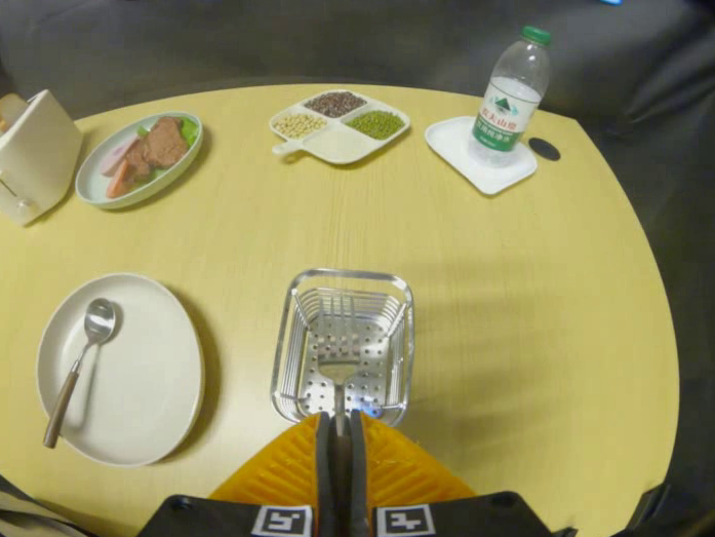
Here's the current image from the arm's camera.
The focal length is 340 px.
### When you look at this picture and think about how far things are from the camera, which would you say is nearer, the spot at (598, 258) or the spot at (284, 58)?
spot at (598, 258)

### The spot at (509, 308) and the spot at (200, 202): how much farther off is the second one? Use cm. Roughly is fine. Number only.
6

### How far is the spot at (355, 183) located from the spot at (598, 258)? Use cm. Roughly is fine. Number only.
32

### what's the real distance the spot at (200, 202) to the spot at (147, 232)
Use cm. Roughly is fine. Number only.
8

